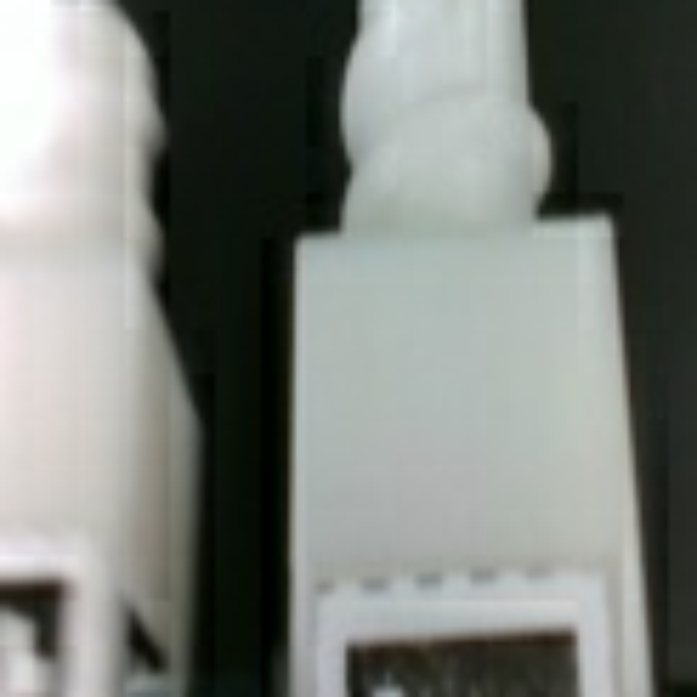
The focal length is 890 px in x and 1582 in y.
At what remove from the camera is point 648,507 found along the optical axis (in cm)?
13.5

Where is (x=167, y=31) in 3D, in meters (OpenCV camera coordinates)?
(-0.033, -0.033, 0.165)

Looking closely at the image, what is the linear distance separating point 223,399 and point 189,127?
0.031m

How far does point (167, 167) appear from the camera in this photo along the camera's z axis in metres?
0.157

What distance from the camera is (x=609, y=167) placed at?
0.150 metres

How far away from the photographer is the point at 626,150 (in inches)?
5.93

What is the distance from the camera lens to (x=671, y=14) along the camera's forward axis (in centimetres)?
15.7

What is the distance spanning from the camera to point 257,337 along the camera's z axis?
14.7cm

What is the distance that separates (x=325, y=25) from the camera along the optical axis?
16.2 centimetres

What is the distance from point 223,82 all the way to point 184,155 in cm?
1.1

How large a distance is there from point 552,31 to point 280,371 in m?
0.060

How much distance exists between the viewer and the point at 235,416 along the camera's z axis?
144mm

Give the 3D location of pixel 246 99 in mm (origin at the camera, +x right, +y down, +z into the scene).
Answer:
(-18, -25, 159)

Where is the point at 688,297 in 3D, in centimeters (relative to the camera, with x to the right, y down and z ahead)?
(5.5, -0.5, 14.3)

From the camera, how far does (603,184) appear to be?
0.489ft
